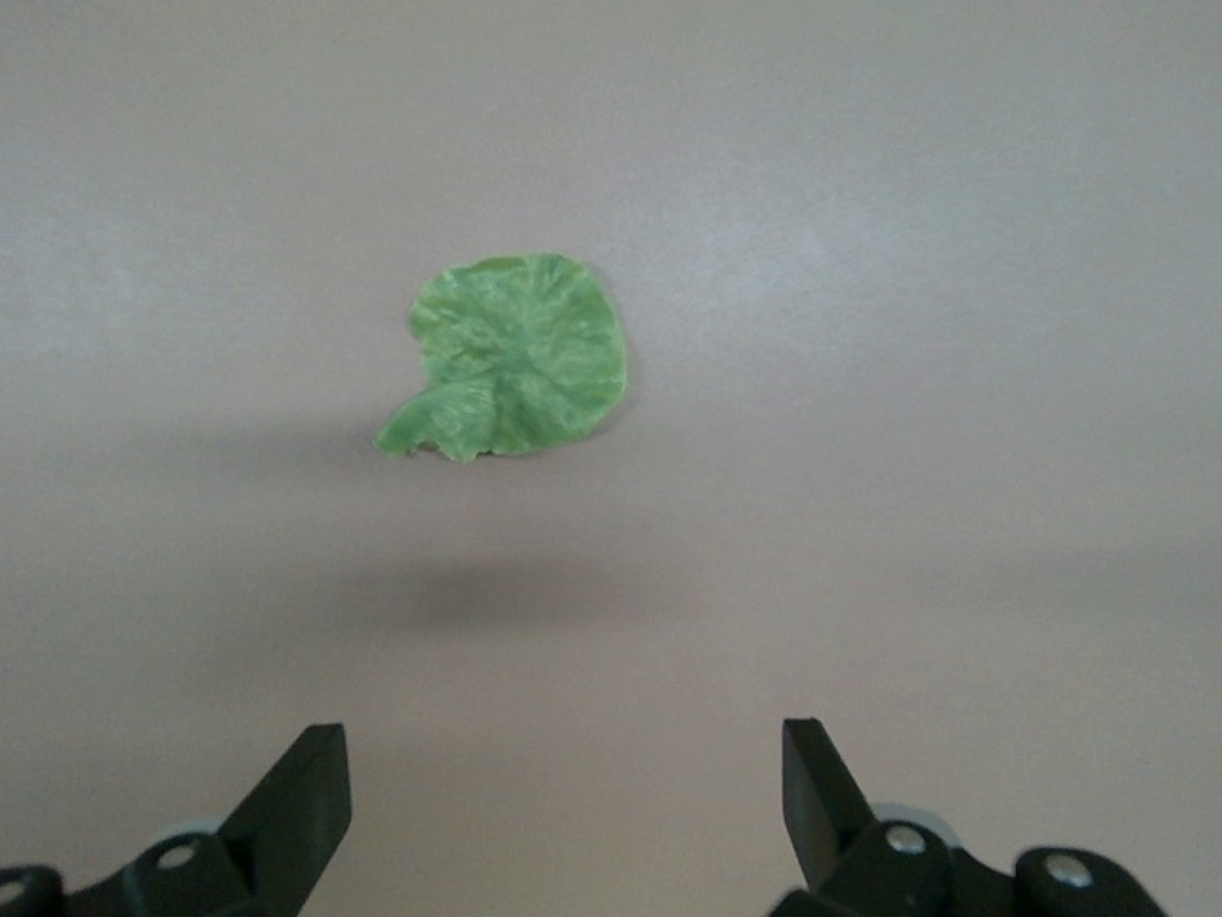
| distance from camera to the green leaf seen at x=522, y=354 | 0.385 m. |
